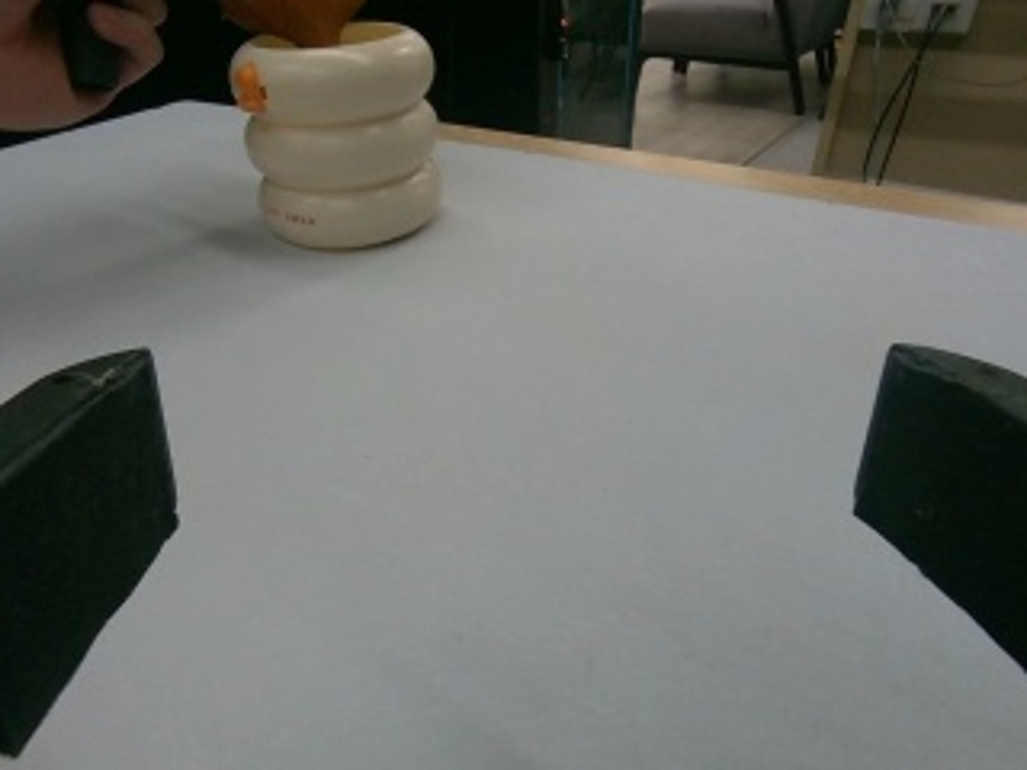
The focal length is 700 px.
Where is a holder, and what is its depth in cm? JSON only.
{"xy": [338, 136], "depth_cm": 33.9}
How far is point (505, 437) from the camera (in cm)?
24.1
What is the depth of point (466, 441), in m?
0.240
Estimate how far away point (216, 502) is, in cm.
22.2
